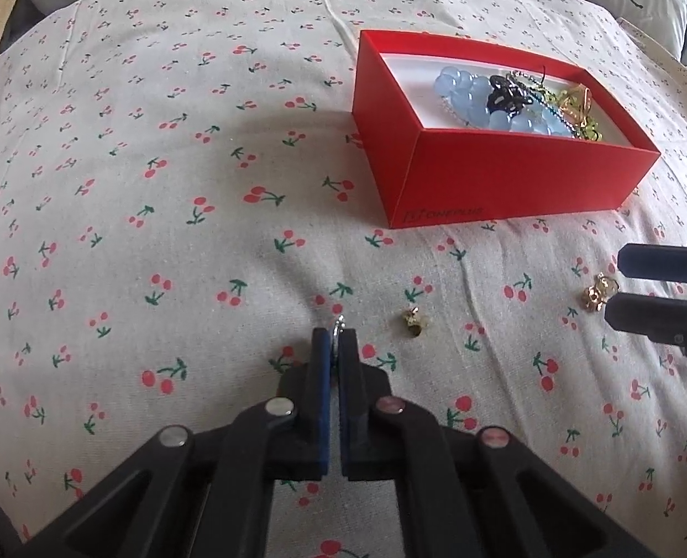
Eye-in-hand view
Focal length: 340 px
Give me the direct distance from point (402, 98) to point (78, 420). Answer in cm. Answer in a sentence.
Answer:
Point (402, 98) and point (78, 420) sit about 18.1 centimeters from each other.
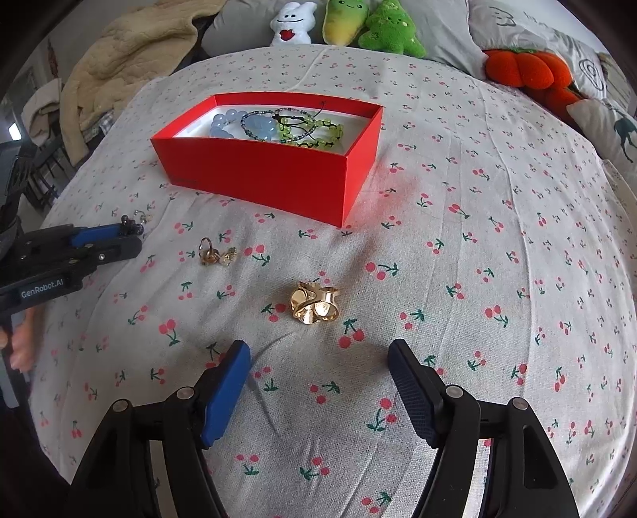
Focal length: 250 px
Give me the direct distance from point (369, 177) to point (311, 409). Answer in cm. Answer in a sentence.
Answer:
Point (369, 177) and point (311, 409) sit about 17.3 centimeters from each other.
